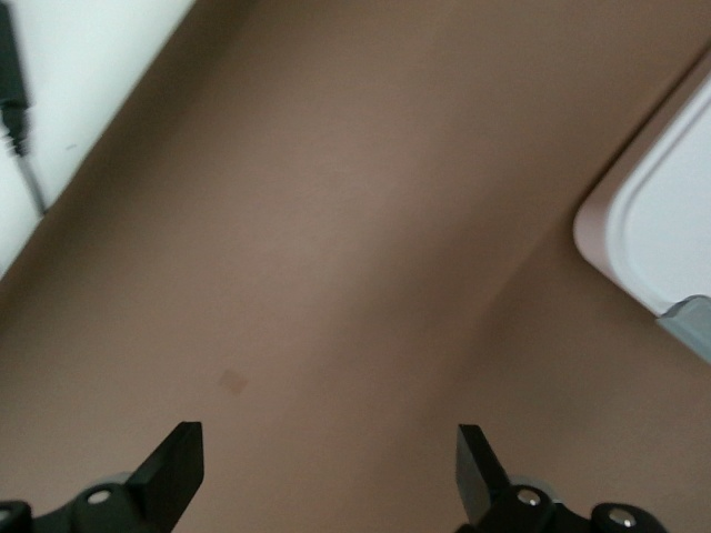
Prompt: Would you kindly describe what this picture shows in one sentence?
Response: Two black gripper fingers reach in over a plain brown surface, with part of a white object with a rounded corner at the right and a dark item with a cable on a pale area at the upper left.

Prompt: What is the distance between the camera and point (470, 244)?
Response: 45.6 centimetres

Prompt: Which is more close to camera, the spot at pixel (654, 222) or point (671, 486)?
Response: The spot at pixel (654, 222)

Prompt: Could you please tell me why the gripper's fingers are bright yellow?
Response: The gripper's fingers are actually black, not bright yellow.

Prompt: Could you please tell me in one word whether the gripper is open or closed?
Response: Open

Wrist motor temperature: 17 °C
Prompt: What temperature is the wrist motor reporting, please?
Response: The wrist motor is reporting 17 °C.

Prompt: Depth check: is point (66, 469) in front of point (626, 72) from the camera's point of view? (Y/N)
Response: N

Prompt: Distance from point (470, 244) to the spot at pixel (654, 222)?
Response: 17.1 centimetres

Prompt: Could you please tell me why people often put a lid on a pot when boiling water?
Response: A lid keeps heat and steam in, so the water boils sooner.

